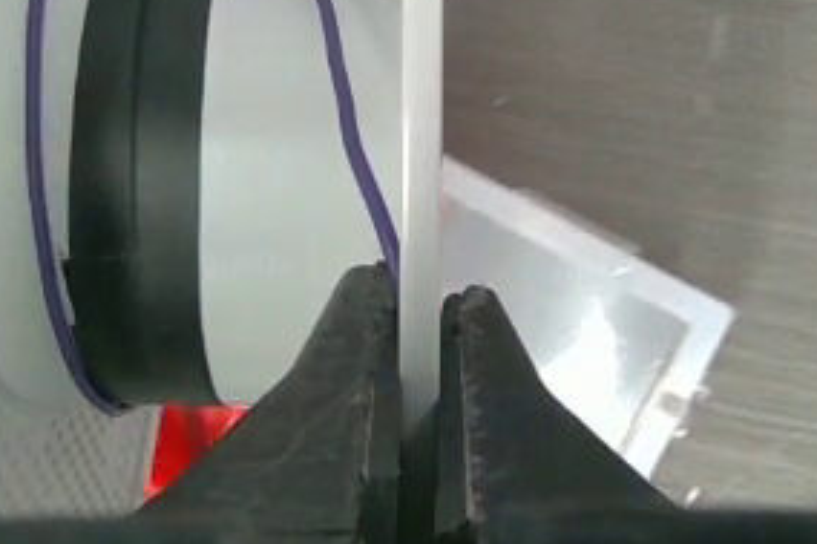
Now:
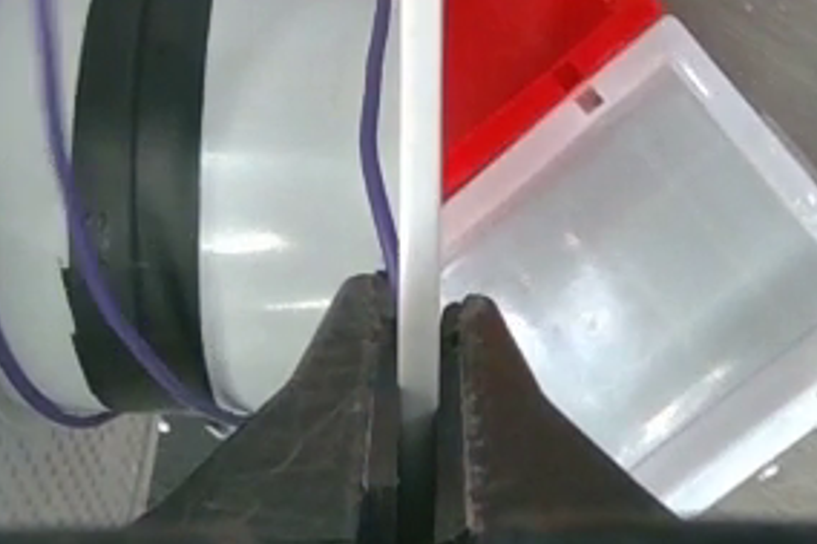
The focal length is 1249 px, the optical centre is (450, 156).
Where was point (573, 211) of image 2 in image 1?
hidden
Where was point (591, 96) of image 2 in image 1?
hidden
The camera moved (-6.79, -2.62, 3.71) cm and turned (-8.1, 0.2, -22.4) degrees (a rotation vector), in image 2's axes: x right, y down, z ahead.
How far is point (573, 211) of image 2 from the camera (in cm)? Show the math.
Same point in image 1: hidden, so can't triangulate
Depth by eye ~ 45.1 cm
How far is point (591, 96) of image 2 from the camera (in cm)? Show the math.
Same point in image 1: hidden, so can't triangulate
Depth by eye ~ 37.7 cm
